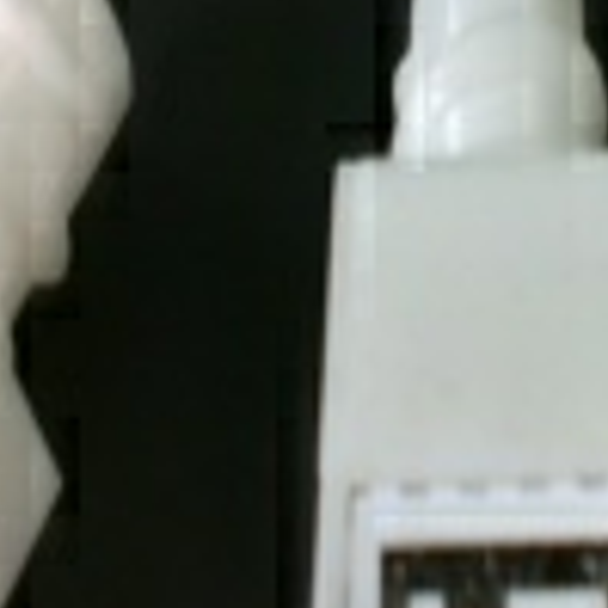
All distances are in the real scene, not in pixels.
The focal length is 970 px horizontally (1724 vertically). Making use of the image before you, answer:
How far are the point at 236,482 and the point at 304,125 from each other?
0.03 metres

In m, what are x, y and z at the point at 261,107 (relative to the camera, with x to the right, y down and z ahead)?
(-0.006, -0.016, 0.137)

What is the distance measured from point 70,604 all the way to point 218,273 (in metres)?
0.03

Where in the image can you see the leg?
[506,396]

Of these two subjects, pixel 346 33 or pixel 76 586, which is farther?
pixel 346 33

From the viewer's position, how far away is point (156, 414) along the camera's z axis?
0.12 m

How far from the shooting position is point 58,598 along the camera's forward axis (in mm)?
118

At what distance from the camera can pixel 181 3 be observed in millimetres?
147

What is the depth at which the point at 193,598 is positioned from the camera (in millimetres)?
114

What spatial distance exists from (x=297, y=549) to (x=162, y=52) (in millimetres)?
51

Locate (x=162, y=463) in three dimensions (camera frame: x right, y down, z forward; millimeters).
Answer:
(-17, 11, 121)

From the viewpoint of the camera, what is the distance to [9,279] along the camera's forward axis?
0.377 feet

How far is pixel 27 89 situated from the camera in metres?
0.12

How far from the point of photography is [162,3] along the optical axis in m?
0.15

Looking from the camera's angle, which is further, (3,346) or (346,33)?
(346,33)

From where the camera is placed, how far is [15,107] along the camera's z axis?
114 millimetres
